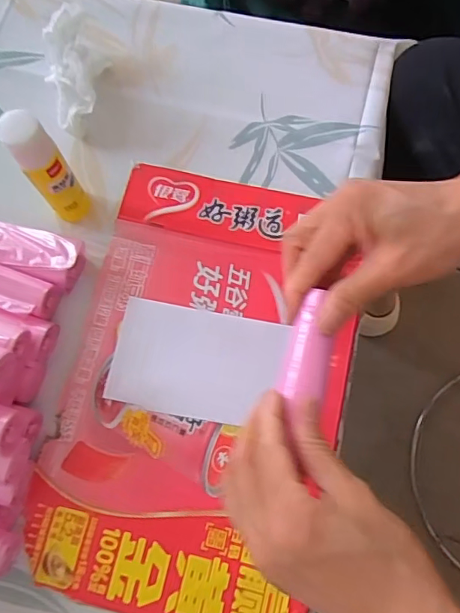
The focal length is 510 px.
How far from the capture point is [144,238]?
1.322 ft

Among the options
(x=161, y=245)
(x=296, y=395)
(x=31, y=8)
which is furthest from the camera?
(x=31, y=8)

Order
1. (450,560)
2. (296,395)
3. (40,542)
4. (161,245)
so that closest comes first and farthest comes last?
(296,395) → (40,542) → (161,245) → (450,560)

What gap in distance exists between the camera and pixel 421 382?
814 mm

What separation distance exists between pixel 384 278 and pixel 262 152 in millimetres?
188

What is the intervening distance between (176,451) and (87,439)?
0.212 feet

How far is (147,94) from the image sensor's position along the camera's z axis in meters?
0.44

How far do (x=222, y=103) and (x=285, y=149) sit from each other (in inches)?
2.70

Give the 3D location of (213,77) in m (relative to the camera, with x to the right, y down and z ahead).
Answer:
(-0.015, -0.200, 0.440)

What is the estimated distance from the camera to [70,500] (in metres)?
0.35

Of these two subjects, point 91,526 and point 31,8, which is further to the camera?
point 31,8

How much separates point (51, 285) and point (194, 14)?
0.927 ft

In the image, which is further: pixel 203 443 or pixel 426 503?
pixel 426 503

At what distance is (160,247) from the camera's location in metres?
0.40

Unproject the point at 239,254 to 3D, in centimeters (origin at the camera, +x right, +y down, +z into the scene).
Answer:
(0.7, -4.1, 39.8)

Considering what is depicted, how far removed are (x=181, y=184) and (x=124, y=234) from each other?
0.06 metres

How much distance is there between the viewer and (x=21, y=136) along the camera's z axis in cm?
31.4

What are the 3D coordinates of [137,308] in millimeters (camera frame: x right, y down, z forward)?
(-71, 2, 388)

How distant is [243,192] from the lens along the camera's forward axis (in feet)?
1.35

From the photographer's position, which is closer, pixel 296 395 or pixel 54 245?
pixel 296 395

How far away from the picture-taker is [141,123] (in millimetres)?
431

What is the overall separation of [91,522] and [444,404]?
63.5 centimetres

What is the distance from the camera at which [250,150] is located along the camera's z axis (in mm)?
421
